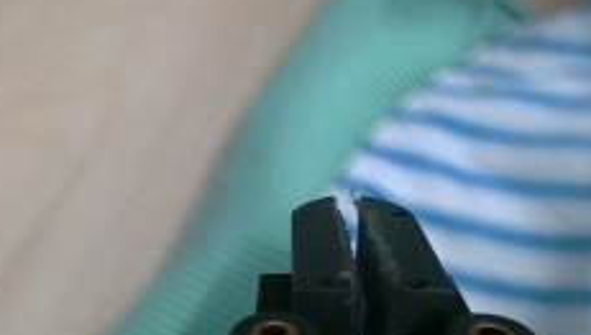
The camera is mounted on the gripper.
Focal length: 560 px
distance from camera to the spot at x=205, y=221: 0.163 m
the spot at x=144, y=26–the spot at x=170, y=16 distance: 0.010 m
distance camera to the spot at x=354, y=24: 0.203 m
depth of the spot at x=60, y=175: 0.172 m
depth margin the spot at x=170, y=16 over the spot at x=387, y=228: 0.116 m
